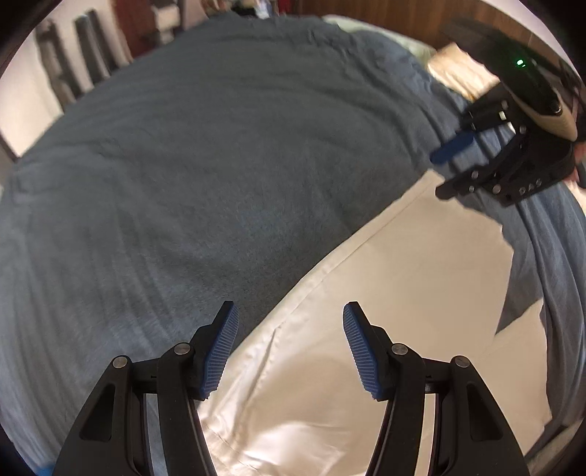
The spot at pixel <144, 197> is at a depth of twenty-three centimetres.
The spot at pixel <376, 339> has a depth from the camera of eight centimetres.
Looking at the spot at pixel <177, 204> and the spot at pixel <203, 94>, the camera sits closer to the spot at pixel <177, 204>.
Straight-line distance, the spot at pixel <263, 332> to the spot at pixel <144, 197>: twenty-one centimetres.
In camera coordinates, the spot at pixel <263, 332> has a depth of seventeen centimetres.
Out of the spot at pixel <210, 269> and the spot at pixel <286, 144>, the one further from the camera is the spot at pixel <286, 144>.
